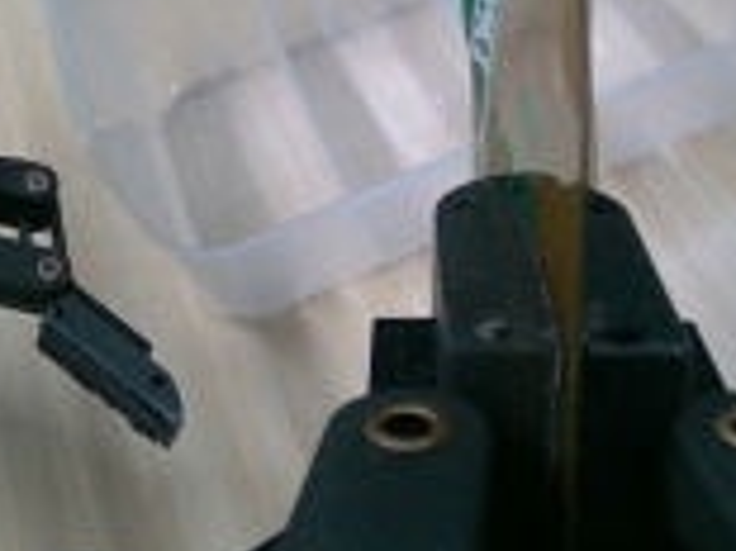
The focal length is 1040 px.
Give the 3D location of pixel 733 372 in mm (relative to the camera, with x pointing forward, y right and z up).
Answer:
(315, 112, -29)

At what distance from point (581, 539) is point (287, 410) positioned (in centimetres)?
26.4

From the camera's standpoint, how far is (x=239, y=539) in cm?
31.7

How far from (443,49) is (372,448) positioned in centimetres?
36.1

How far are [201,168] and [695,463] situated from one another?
352 millimetres

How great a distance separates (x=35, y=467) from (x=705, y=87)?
0.831 feet

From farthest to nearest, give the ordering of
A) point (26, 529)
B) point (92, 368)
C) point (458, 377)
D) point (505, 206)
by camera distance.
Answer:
point (26, 529)
point (92, 368)
point (505, 206)
point (458, 377)

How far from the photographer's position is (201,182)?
0.400m

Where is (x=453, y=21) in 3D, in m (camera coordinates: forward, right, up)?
(0.422, 0.036, 0.106)

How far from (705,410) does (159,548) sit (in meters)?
0.271

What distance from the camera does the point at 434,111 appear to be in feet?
1.304

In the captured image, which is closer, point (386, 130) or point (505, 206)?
point (505, 206)

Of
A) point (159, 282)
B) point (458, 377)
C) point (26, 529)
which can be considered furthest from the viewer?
point (159, 282)

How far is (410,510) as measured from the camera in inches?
2.50

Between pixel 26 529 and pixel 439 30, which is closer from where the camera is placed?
pixel 26 529

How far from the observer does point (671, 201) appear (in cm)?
35.4

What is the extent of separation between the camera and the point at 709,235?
34.4 centimetres

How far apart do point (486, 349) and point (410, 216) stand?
260 millimetres

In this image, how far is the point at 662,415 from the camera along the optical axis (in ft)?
0.247

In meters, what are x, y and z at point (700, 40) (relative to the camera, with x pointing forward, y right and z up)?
(0.392, 0.131, 0.092)

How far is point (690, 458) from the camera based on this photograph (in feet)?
0.222

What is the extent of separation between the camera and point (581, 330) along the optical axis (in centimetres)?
7.7
